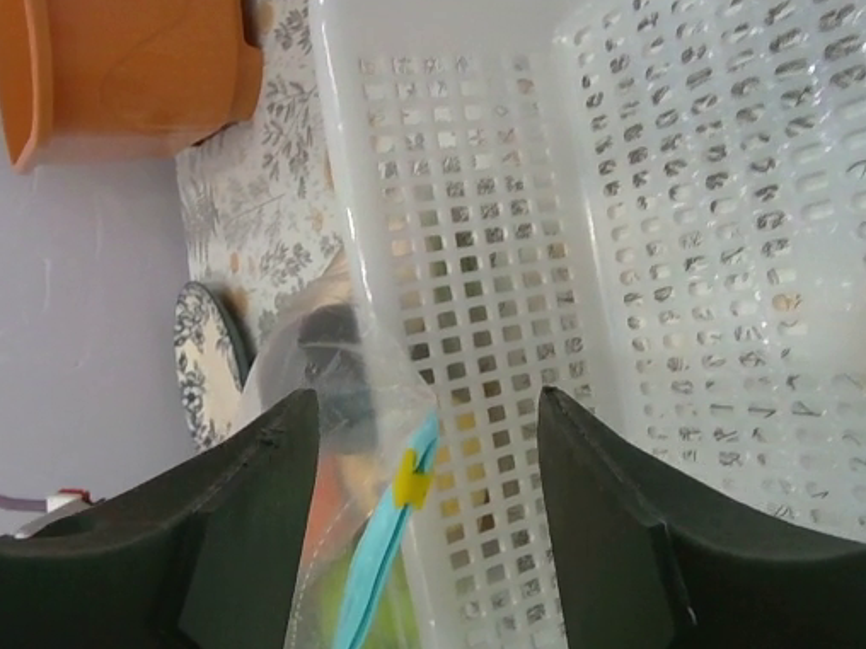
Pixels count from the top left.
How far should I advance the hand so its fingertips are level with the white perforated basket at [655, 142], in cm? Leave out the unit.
14.2

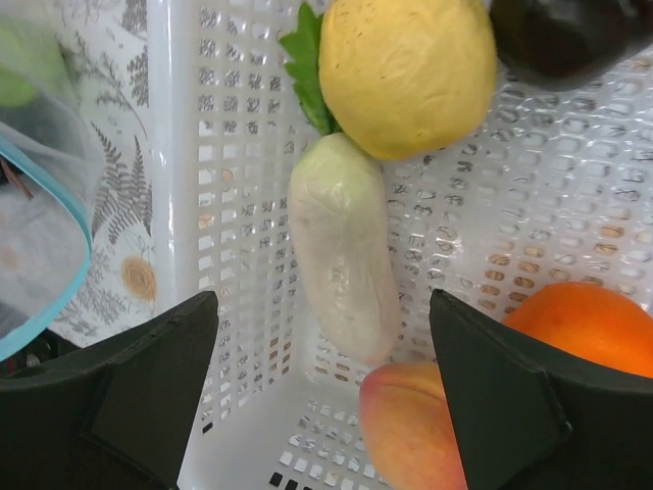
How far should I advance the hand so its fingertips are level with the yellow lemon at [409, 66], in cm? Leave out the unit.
6.2

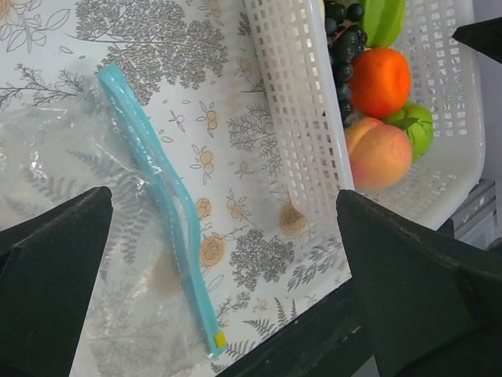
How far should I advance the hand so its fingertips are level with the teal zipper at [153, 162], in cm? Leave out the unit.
9.3

